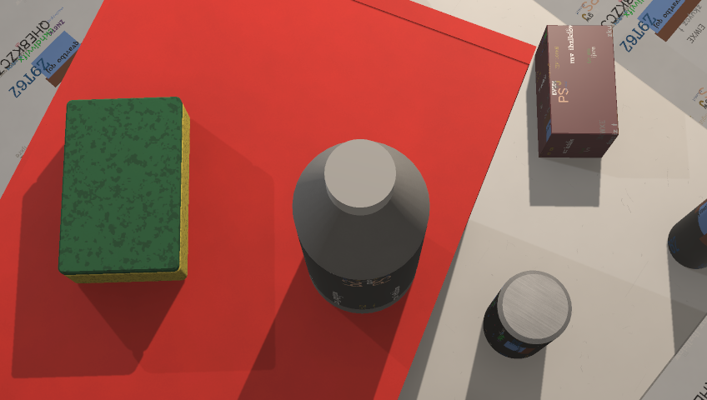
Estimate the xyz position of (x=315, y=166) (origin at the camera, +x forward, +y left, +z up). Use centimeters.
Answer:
(46.1, 1.8, 1.6)

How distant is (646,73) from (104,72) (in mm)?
1350

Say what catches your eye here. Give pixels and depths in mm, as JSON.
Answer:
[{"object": "bottle", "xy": [361, 223], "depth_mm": 434}, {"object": "can", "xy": [527, 314], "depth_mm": 877}]

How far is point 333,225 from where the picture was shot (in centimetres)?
44.0

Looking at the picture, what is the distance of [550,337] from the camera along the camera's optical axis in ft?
2.862

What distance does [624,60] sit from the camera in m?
1.781

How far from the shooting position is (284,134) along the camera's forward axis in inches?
23.66

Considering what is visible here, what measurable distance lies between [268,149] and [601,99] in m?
0.486

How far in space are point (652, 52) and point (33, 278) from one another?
1.438 metres

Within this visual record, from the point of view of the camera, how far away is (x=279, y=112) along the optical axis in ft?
1.985

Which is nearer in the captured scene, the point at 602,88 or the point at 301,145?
the point at 301,145

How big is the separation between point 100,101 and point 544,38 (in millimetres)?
569

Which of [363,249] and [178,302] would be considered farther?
[178,302]

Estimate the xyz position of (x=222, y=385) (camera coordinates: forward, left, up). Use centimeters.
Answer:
(56.1, 7.4, -10.5)

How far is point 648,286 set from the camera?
3.297 ft

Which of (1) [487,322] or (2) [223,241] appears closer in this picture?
(2) [223,241]

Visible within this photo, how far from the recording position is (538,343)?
2.866 feet

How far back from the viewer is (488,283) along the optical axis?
1008 mm
